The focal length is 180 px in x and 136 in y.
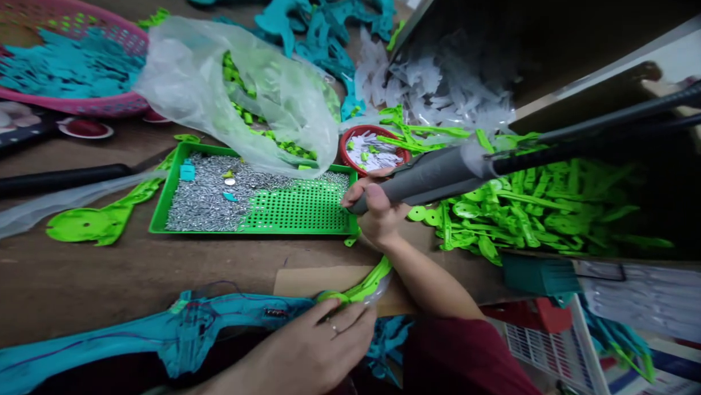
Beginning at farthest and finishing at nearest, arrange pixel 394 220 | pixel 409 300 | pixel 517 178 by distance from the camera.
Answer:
pixel 517 178, pixel 409 300, pixel 394 220

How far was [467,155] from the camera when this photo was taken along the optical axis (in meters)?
0.112

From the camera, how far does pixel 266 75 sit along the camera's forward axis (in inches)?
10.52

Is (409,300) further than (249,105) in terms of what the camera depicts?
Yes

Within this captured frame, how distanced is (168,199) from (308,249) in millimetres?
196

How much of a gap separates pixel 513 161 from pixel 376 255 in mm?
271

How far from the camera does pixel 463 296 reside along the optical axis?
0.267 metres

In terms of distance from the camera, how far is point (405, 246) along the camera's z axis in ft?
0.806

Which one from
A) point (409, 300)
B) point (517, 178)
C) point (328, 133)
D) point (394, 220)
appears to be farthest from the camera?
point (517, 178)

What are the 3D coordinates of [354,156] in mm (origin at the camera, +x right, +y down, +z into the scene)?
(7, -101, 335)

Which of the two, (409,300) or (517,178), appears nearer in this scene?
(409,300)

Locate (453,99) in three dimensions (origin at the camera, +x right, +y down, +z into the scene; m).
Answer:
(0.247, -0.312, 0.455)

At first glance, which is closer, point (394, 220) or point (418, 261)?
point (394, 220)

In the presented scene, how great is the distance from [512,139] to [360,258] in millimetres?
515

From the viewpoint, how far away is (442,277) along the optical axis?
26.2 cm

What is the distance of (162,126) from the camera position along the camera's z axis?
0.242m

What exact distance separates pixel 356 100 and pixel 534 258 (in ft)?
1.911

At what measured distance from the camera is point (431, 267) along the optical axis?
0.258 m

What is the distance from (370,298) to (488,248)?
279mm

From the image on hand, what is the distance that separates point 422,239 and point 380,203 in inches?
10.05

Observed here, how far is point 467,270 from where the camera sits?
1.278 feet

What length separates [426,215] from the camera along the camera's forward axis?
0.378m

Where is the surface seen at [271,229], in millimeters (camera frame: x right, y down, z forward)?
(-114, 61, 250)
